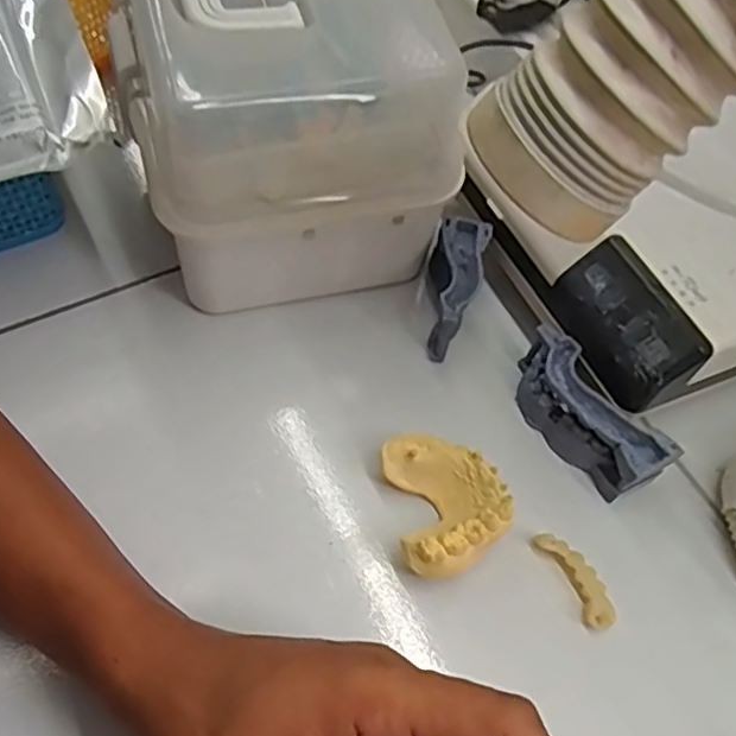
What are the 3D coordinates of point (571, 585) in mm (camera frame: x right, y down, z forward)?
(94, 103, 338)

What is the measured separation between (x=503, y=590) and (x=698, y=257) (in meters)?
0.183

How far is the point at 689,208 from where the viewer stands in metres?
0.394

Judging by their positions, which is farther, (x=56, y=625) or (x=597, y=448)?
(x=597, y=448)

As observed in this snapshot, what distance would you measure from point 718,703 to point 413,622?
0.435ft

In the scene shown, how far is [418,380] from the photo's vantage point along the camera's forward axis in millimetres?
393

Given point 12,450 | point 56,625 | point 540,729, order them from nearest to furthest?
point 540,729 → point 56,625 → point 12,450

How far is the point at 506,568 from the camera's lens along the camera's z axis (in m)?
0.341

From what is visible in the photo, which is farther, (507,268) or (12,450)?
(507,268)

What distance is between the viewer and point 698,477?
1.239ft

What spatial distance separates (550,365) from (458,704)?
19.8 cm

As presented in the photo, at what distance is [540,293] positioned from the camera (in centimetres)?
39.3

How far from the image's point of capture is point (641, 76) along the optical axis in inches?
9.05

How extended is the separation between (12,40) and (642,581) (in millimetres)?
428

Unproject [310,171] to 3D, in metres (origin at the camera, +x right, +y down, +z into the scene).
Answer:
(-0.029, -0.092, 0.347)

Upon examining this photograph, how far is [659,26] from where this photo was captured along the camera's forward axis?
224 mm

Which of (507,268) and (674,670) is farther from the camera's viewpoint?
(507,268)

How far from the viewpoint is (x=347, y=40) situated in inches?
14.04

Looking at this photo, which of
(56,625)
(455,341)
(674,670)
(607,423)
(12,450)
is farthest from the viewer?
(455,341)

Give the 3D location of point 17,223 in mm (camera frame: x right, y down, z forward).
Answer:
(-205, -84, 398)

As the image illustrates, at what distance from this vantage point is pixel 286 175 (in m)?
0.341

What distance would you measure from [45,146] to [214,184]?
0.094 metres

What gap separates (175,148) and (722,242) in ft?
0.871
